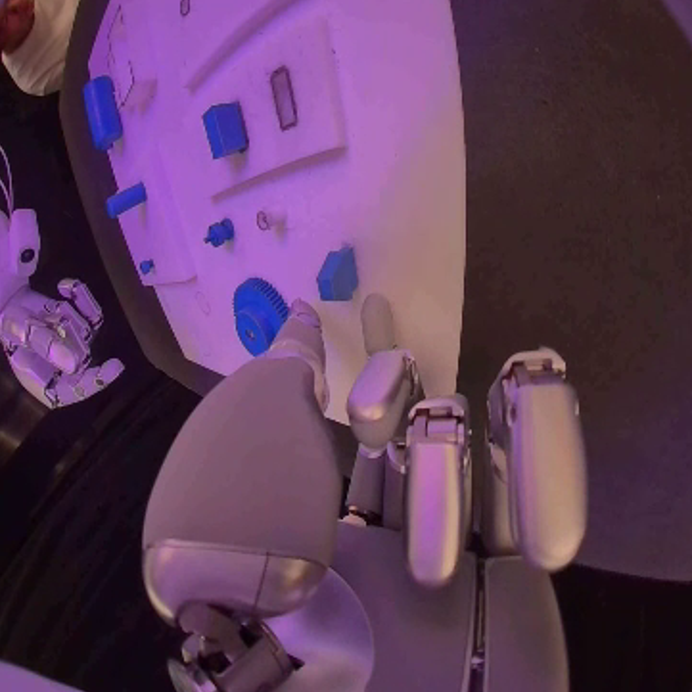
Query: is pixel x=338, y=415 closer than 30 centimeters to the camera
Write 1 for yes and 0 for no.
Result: 1
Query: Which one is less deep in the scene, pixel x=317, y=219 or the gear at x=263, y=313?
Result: Pixel x=317, y=219
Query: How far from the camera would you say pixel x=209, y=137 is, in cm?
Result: 11.8 centimeters
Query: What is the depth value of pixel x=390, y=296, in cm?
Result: 15.5 centimeters
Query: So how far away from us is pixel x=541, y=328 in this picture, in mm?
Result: 118 millimeters
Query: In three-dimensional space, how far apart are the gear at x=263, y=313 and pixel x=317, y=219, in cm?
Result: 7.8 centimeters
